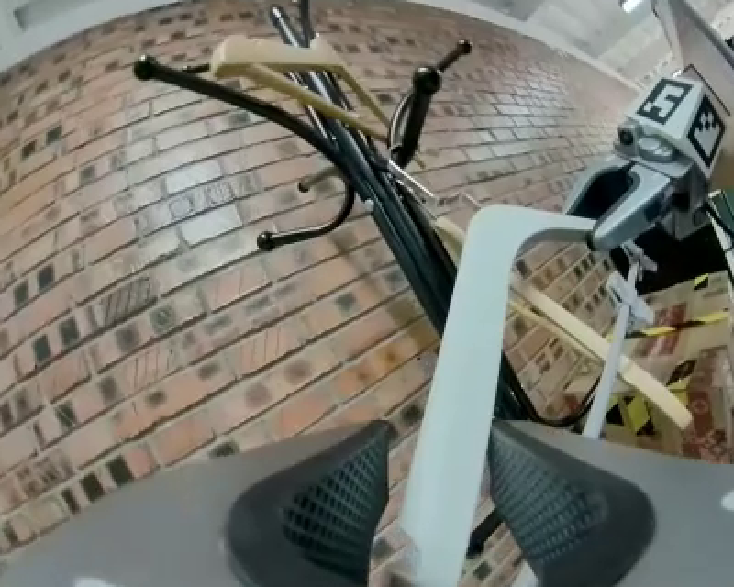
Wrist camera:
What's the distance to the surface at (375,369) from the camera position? 51 centimeters.
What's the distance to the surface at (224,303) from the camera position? 48 centimeters.
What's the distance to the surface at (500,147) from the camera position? 78 centimeters.
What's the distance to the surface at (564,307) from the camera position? 68 centimeters.
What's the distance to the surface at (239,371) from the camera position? 46 centimeters.
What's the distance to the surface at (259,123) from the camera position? 58 centimeters.
